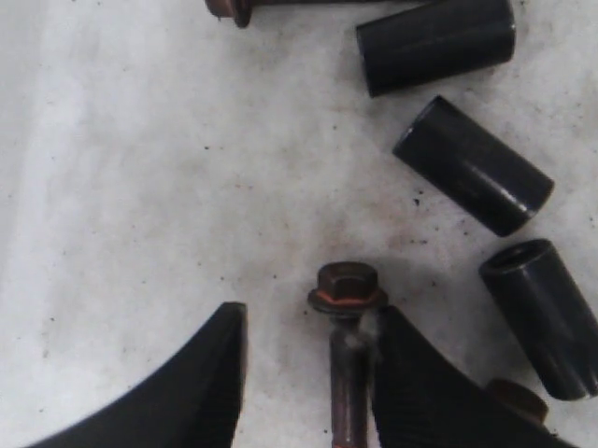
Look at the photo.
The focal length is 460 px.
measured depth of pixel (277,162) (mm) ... 129
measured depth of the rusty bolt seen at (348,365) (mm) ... 120
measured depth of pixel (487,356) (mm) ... 122
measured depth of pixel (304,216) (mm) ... 129
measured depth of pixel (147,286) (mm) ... 139
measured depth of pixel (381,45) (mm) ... 108
